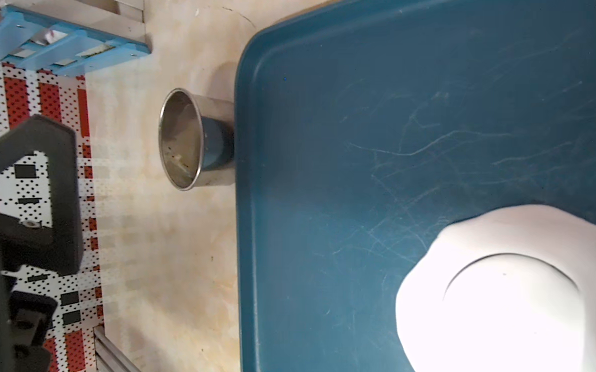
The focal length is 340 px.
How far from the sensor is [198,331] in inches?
13.93

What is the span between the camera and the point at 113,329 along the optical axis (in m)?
0.553

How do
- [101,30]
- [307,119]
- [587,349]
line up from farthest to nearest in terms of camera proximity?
[101,30] > [307,119] > [587,349]

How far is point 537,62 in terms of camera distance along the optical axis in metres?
0.121

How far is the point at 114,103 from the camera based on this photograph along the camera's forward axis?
50.0 cm

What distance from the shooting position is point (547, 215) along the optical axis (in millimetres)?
113

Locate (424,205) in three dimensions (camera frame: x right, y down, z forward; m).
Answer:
(0.063, 0.009, 0.156)

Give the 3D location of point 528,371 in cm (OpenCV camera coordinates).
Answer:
(9.4, 7.1, 11.5)

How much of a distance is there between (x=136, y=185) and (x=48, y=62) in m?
0.193

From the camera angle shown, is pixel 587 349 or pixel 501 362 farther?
pixel 501 362

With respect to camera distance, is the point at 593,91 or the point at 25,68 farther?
the point at 25,68

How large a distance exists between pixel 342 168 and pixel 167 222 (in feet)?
0.853

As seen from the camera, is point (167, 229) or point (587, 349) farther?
point (167, 229)

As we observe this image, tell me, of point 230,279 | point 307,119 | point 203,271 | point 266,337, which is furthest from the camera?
point 203,271

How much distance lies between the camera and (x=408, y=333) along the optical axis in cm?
15.9

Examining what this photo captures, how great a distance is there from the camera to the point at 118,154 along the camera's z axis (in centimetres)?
49.7

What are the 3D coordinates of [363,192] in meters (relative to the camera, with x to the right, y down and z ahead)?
(0.038, 0.004, 0.186)

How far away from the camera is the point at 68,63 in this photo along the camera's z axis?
56.8cm

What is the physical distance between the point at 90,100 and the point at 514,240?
23.65 inches

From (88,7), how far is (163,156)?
0.555 feet

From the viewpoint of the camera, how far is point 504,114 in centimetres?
12.9

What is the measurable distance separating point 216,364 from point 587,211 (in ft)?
1.077

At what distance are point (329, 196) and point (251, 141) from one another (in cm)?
8.6
